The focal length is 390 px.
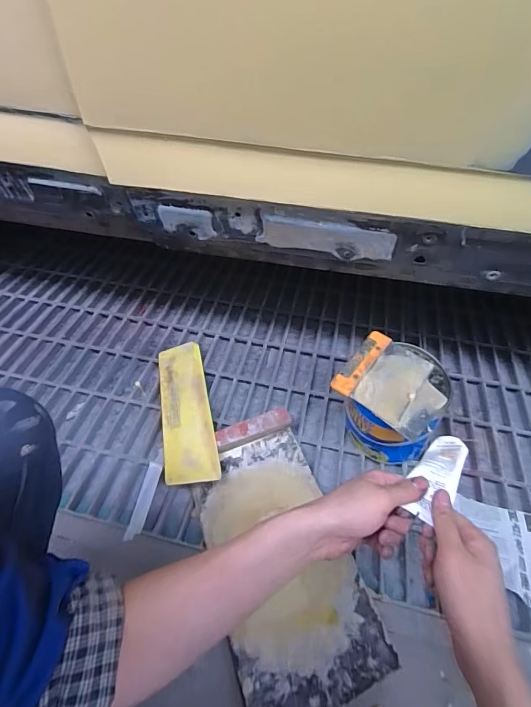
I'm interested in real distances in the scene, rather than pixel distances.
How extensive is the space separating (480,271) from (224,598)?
1.658 ft

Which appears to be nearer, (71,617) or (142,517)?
(71,617)

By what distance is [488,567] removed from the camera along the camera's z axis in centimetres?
37.1

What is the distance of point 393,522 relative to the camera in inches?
16.68

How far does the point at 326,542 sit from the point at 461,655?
0.127m

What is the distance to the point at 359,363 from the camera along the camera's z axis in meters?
0.684

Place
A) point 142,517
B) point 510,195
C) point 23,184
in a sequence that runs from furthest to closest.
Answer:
point 142,517 → point 23,184 → point 510,195

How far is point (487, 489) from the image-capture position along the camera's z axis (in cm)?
74.7

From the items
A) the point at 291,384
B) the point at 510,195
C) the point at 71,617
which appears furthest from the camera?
the point at 291,384

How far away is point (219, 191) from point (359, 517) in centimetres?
40.6

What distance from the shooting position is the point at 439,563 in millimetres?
375

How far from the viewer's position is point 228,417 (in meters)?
0.837

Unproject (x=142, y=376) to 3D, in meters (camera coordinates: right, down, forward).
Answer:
(-0.275, 0.034, 0.915)

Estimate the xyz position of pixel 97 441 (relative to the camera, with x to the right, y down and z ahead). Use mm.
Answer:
(-332, 157, 829)

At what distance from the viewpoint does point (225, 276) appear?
107.7 centimetres

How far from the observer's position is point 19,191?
0.610m

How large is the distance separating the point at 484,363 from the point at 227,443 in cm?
61.7

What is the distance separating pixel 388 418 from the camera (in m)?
0.632

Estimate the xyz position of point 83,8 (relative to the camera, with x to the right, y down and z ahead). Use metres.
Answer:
(-0.202, -0.387, 0.381)

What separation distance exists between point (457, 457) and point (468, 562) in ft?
0.373

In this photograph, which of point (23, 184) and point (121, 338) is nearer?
point (23, 184)

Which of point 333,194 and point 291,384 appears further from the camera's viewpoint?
point 291,384

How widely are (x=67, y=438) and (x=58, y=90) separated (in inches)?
24.46
